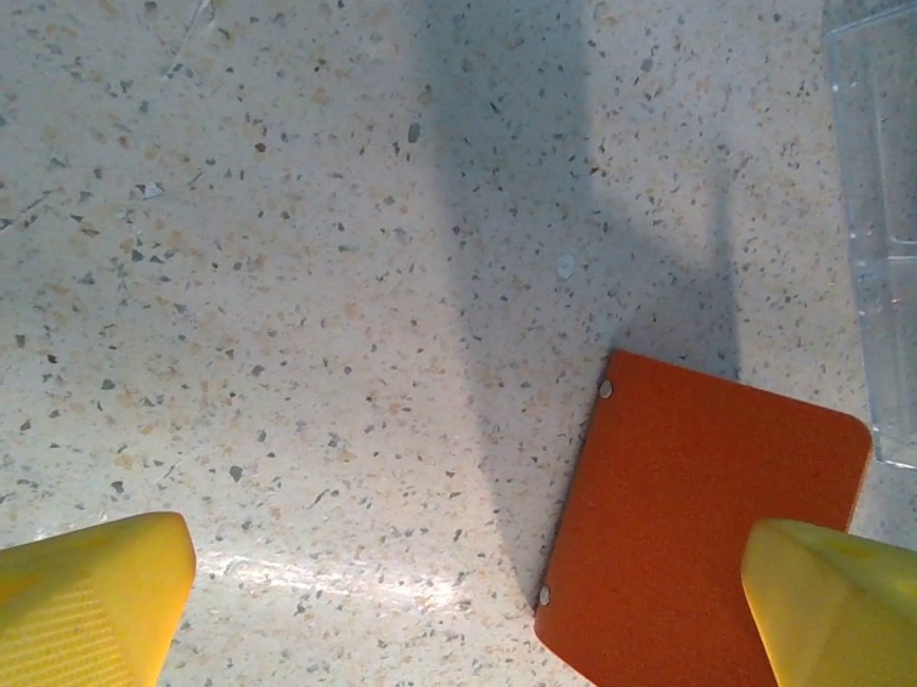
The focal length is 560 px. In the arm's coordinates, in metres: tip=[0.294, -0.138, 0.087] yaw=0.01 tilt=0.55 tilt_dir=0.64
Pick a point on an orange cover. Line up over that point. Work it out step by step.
Orange cover: at (695, 457)
Spot straight below the gripper: (351, 422)
Gap right in the picture ≈ 0.093 m
Gap up in the picture ≈ -0.013 m
Picture right, in the arm's axes = (cos(yaw), sin(yaw)) = (cos(0.01), sin(0.01)) = (1.000, 0.010)
Picture up, in the arm's axes = (-sin(yaw), cos(yaw)) = (-0.010, 1.000)
Move = gap right × picture right + gap up × picture up = 0.093 × (1.000, 0.010) + (-0.013) × (-0.010, 1.000) = (0.093, -0.012) m
New position = tip + move = (0.294, -0.138) + (0.093, -0.012) = (0.387, -0.150) m
Length of the move = √(0.093² + (-0.012)²) = 0.094 m
Already lined up (within 0.02 m)? 0.094 ≥ 0.02, so no
